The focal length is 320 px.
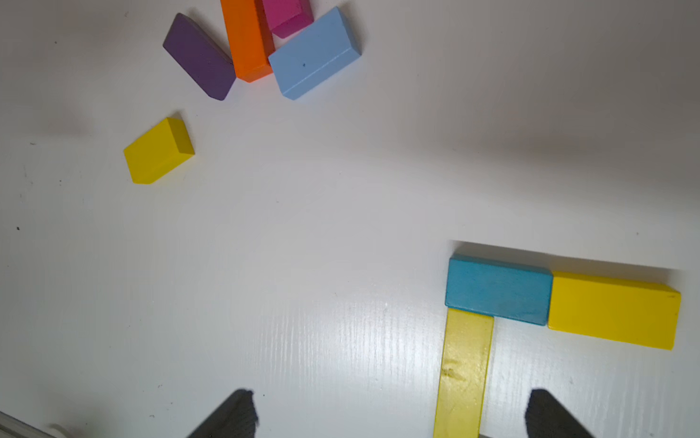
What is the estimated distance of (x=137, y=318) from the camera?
0.325 metres

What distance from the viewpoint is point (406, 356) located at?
0.220 m

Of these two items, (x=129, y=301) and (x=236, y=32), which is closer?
(x=236, y=32)

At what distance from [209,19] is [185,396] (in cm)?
30.4

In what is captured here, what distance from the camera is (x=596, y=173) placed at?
17.0cm

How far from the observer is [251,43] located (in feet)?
0.811

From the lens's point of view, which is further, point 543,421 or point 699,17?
point 699,17

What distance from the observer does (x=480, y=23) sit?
0.193m

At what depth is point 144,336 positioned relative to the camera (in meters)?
0.323

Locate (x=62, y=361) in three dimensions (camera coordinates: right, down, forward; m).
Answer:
(-0.309, 0.145, 0.378)

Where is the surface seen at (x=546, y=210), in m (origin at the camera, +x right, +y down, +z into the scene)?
(0.119, -0.005, 0.181)

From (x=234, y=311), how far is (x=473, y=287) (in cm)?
19.8

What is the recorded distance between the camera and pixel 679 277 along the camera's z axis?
155mm

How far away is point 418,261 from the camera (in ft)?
0.700

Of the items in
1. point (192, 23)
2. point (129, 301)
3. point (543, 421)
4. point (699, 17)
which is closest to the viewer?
point (543, 421)

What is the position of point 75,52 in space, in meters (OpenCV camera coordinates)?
(-0.256, -0.145, 0.338)

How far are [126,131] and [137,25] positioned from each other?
8.5cm

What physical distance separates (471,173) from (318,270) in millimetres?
128

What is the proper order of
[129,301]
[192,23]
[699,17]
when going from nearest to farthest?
[699,17]
[192,23]
[129,301]

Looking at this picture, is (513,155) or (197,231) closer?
(513,155)

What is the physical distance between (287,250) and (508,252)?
16.0 cm

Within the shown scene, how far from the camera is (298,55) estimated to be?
0.756 ft
